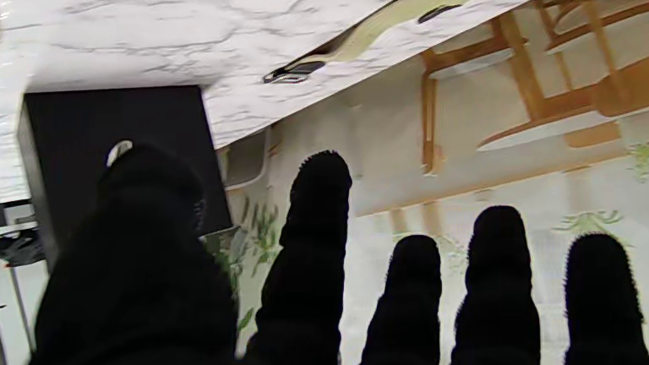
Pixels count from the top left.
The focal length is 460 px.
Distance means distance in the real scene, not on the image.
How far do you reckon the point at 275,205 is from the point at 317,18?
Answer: 0.608 m.
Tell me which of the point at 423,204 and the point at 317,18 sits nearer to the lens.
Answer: The point at 317,18.
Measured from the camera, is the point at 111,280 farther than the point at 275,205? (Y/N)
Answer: N.
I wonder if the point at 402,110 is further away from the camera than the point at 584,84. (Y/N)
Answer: Y.
